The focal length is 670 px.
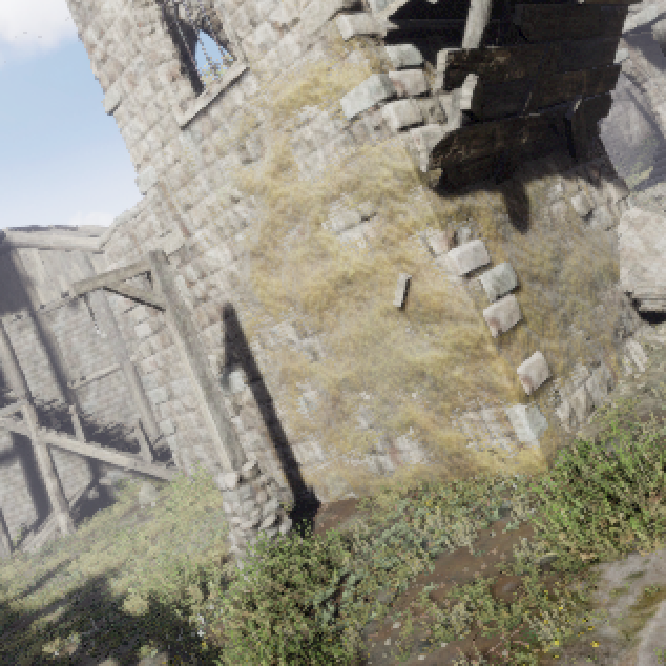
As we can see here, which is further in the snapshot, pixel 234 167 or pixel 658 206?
pixel 658 206

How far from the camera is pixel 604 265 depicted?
11206 mm

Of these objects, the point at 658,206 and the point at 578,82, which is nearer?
the point at 578,82

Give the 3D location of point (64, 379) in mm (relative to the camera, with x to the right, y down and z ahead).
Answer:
(-9431, 1474, 23691)

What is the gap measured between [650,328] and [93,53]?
11337 millimetres

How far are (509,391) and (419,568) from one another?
2.37 meters

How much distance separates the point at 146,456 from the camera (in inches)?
832

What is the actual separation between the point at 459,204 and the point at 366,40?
251 centimetres

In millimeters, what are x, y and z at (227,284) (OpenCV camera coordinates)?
(-1880, -919, 11887)

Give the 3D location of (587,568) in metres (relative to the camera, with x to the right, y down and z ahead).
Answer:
(2.34, 2.12, 6.67)

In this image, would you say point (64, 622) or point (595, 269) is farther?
point (64, 622)

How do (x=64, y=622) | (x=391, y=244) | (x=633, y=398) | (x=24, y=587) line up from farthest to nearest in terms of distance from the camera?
(x=24, y=587)
(x=64, y=622)
(x=633, y=398)
(x=391, y=244)

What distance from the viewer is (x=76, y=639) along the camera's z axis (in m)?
12.3

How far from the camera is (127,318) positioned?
75.7 ft

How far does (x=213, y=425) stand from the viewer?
1046 cm

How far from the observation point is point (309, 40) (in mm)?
8823

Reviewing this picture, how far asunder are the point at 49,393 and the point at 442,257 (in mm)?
19385

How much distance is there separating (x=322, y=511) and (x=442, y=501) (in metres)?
2.77

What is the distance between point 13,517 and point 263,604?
1882cm

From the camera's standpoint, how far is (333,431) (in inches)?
445

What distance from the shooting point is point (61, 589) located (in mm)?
15854

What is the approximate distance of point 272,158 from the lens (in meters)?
10.1

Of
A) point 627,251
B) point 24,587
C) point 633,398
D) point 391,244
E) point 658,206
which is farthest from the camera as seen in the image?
point 658,206
